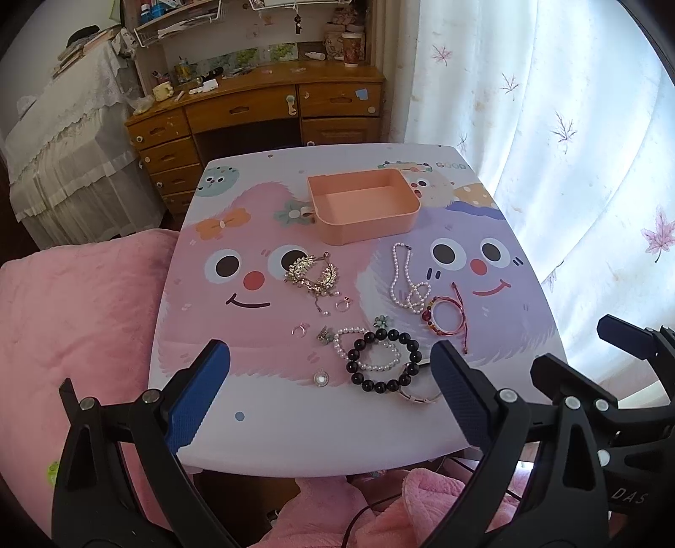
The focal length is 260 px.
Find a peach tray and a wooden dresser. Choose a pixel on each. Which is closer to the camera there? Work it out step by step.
Peach tray: at (357, 206), depth ≈ 46.9 cm
Wooden dresser: at (333, 101), depth ≈ 89.5 cm
Compare the depths: 46.9 < 89.5
Answer: peach tray
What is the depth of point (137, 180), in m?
1.055
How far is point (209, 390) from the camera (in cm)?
8.7
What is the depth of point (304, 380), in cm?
30.3
